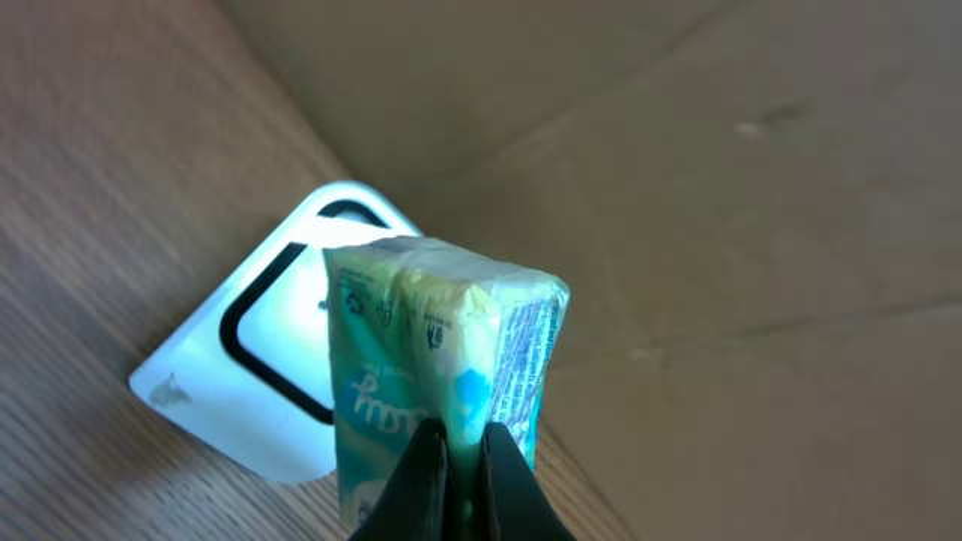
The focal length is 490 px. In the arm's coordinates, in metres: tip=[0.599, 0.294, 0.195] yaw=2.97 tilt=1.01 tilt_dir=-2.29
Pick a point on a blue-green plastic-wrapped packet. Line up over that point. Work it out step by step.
Blue-green plastic-wrapped packet: at (445, 316)
Where the gripper would land: (236, 450)
Error right in the picture ≈ -0.015 m, ignoring height (the point only appears right of the landing spot because of the viewpoint)
Error up in the picture ≈ 0.022 m
Picture right, in the arm's axes = (cos(yaw), sin(yaw)) = (cos(2.97), sin(2.97)) = (-0.985, 0.171)
Picture up, in the arm's axes = (-sin(yaw), cos(yaw)) = (-0.171, -0.985)
Move = error right * picture right + error up * picture up = -0.015 * (-0.985, 0.171) + 0.022 * (-0.171, -0.985) = (0.011, -0.024) m
Goal = tip + move = (0.599, 0.294) + (0.011, -0.024) = (0.610, 0.270) m
Length of the move = sqrt(0.011^2 + (-0.024)^2) = 0.026 m
Already lined up (within 0.02 m)? 0.026 >= 0.02, so no
